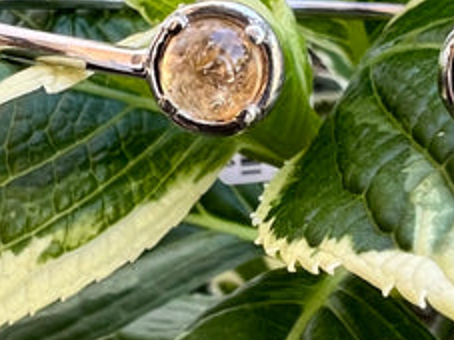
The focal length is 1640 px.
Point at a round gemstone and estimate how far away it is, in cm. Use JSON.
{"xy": [213, 71], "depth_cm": 12.6}
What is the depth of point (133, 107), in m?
0.149
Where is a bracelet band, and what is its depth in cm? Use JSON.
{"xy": [251, 71], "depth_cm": 12.7}
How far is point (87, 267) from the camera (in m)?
0.141
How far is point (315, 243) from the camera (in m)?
0.122
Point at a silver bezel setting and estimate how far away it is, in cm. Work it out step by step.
Location: (249, 33)
Edges: (213, 135), (223, 1)
Apparent size = √((223 − 213)² + (135 − 1)²) = 134 px
Actual size ≈ 1.0 cm
Depth = focal length × actual size ÷ apparent size = 1640 × 1.0 ÷ 134 = 12.2 cm
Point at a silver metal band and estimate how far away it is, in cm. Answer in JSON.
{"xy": [137, 59], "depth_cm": 12.7}
